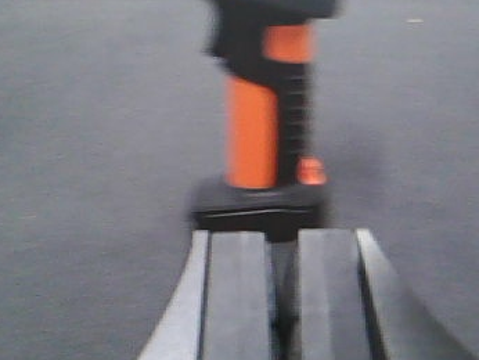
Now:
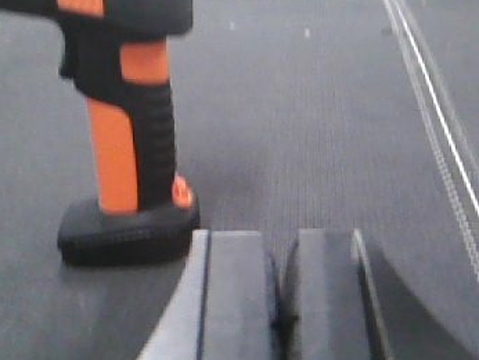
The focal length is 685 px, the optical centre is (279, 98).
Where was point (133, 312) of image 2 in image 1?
hidden
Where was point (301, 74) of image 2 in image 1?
[412, 61]
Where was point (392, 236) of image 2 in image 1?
out of view
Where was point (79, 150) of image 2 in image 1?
[199, 126]
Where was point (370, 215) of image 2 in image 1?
out of view
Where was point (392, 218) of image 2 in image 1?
out of view
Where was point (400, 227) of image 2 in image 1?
out of view
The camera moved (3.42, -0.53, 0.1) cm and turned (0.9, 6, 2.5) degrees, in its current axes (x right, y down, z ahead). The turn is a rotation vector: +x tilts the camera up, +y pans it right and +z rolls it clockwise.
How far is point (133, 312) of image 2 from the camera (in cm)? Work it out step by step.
In image 1: hidden, so can't triangulate
Estimated depth ≈ 33.8 cm
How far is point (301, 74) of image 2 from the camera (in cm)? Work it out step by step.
In image 1: (412, 61)
Lens distortion: small
With the camera's turn undone = (412, 61) rotated by (-0.9, -6, -2.5) degrees = (337, 68)
Parallax in x = 337 - 301 = 36 px
Pixels from centre = 337 - 279 = 58 px
Depth = (focal length × move right - pixels from centre × move ahead) / parallax = (685 × 3.42 - 58 × 0.1) / 36 = (2342.7 - 5.8) / 36 = 2336.9 / 36 = 64.9 cm
